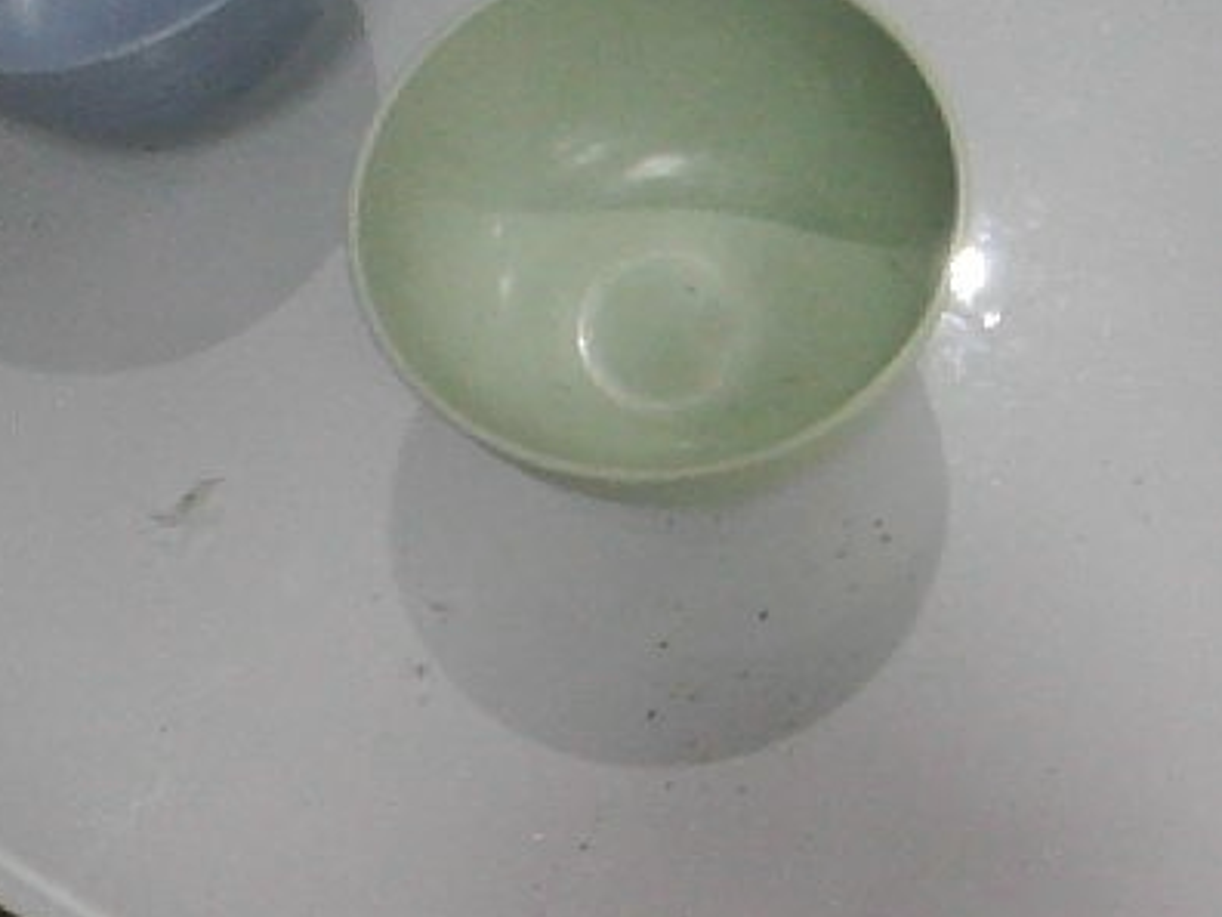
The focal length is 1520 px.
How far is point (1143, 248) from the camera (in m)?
0.386
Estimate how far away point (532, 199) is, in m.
0.363
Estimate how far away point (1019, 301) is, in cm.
38.2
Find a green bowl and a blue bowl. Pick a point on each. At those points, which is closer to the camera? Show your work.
Green bowl: at (655, 202), depth ~ 37.4 cm
Blue bowl: at (32, 35), depth ~ 42.0 cm
Comparison: 37.4 < 42.0
Closer to the camera: green bowl
